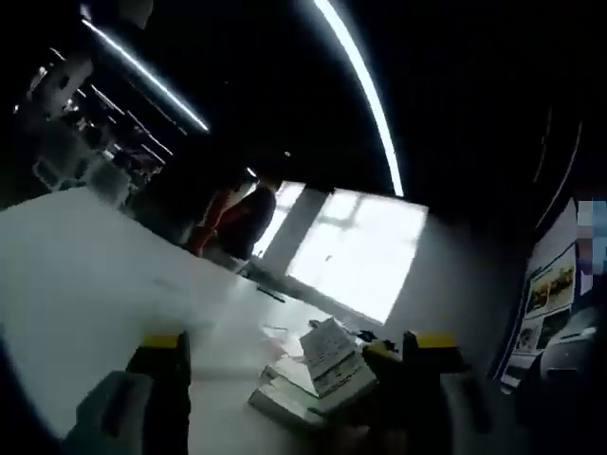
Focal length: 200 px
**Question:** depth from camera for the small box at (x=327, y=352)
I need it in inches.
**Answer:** 8.7in.

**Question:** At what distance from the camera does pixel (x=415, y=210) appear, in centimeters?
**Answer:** 257.8cm.

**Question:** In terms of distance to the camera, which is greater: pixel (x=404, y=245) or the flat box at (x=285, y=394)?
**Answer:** Pixel (x=404, y=245).

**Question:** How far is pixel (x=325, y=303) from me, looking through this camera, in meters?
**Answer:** 2.699m.

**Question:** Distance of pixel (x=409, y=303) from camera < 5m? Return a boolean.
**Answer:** True

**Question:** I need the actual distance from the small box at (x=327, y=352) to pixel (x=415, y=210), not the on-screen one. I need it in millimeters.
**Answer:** 2930mm.

